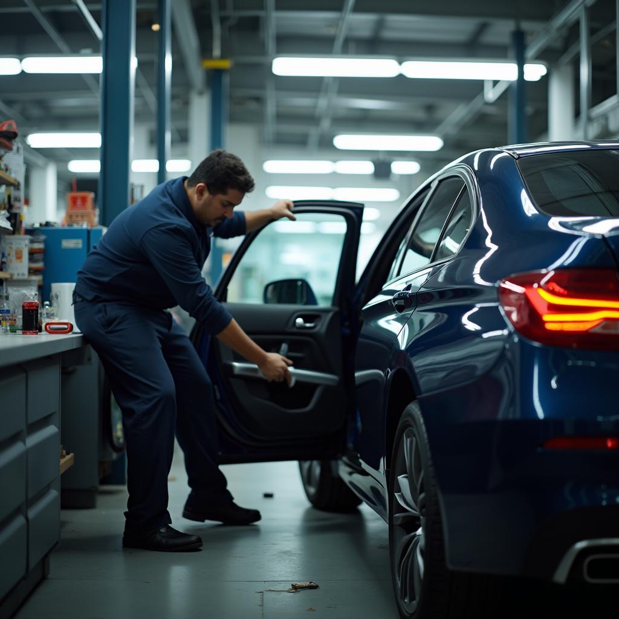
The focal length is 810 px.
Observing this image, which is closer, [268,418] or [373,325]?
[373,325]

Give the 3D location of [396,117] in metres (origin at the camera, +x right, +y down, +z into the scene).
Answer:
(1.80, -3.98, 16.69)

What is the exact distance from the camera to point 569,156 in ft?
7.43

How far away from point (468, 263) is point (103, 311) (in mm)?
1696

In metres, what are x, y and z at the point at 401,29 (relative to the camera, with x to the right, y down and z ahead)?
(1.33, -4.05, 11.66)

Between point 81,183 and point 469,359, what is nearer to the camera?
point 469,359

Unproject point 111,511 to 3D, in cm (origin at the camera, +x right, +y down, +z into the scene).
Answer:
(-98, 100, 398)

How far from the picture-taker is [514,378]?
5.46 ft

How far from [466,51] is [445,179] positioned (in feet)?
33.7

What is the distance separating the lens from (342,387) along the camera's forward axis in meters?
3.53

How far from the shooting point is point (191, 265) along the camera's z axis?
3.04m

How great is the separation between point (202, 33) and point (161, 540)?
32.7 ft

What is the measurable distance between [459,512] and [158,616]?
1.09 m

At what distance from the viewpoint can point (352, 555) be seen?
3105 millimetres

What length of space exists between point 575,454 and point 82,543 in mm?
2341

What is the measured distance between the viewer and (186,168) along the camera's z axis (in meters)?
16.8

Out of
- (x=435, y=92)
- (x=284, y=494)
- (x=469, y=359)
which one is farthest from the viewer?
(x=435, y=92)

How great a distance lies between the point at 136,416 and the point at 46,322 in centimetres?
61

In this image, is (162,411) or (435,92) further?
(435,92)

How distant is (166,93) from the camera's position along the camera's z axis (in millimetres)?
7215

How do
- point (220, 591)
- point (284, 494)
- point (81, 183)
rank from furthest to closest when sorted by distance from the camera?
point (81, 183) > point (284, 494) > point (220, 591)

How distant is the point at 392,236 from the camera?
3.31m

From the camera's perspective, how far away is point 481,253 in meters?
1.98
